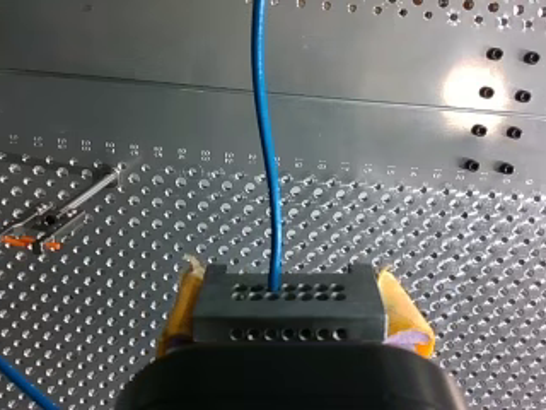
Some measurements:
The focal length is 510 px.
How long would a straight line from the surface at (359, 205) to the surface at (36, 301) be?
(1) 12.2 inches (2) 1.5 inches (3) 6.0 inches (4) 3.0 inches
(1)
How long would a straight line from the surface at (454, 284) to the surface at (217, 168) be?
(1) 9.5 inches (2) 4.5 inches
(1)
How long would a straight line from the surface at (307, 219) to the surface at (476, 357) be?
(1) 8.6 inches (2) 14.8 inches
(1)
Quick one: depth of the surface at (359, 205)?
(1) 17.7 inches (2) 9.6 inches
(1)
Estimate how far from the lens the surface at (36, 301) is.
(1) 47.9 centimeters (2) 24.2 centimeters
(1)
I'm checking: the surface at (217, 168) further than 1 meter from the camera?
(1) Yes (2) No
(2)
